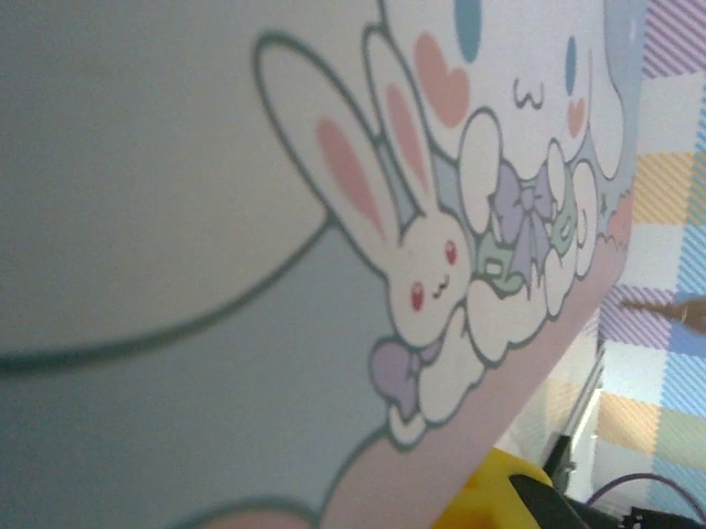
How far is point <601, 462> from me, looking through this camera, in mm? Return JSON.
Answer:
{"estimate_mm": 685}
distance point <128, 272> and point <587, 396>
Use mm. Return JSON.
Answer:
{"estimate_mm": 655}
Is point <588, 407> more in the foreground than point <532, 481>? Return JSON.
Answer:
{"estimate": false}
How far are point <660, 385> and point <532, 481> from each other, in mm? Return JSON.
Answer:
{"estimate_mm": 693}
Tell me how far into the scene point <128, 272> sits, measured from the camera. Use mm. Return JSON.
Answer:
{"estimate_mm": 28}
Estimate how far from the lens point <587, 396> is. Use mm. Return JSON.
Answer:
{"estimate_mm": 566}
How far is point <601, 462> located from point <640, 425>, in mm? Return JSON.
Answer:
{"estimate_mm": 98}
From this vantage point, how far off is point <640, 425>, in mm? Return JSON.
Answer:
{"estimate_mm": 632}
